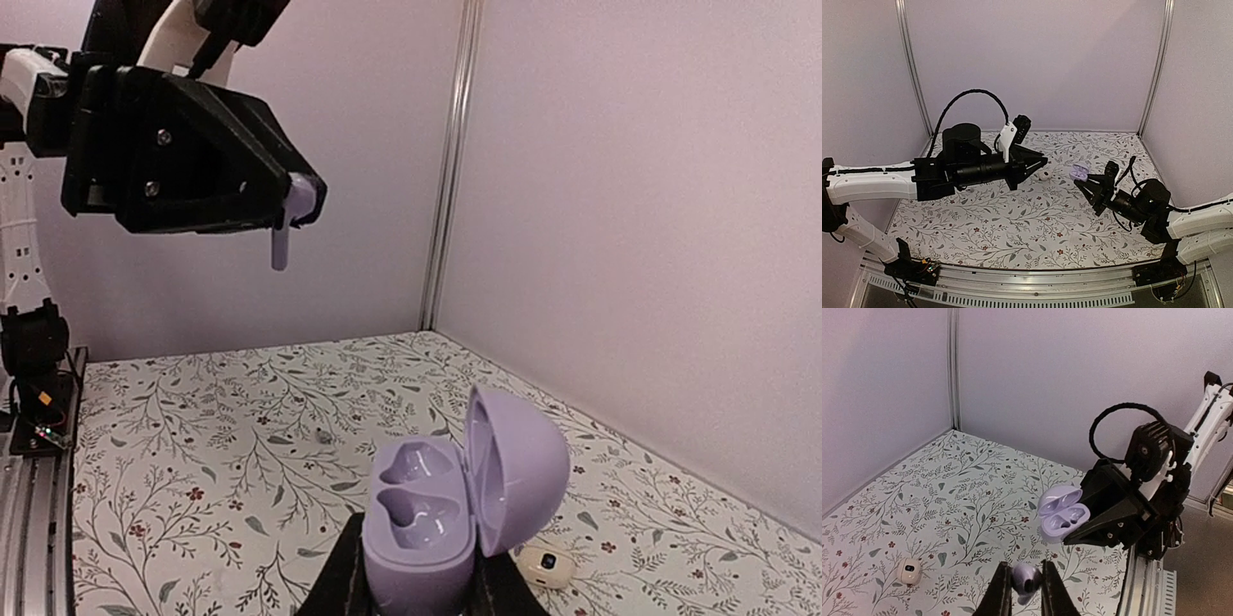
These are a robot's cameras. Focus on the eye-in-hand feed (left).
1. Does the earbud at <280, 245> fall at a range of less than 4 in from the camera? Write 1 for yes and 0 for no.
0
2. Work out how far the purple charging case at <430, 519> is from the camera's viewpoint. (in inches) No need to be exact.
3 in
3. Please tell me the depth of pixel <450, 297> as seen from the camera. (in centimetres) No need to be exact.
97 cm
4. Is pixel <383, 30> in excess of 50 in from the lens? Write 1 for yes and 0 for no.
0
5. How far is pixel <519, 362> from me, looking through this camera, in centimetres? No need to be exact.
81 cm
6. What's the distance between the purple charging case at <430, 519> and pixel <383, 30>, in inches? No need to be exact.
35 in
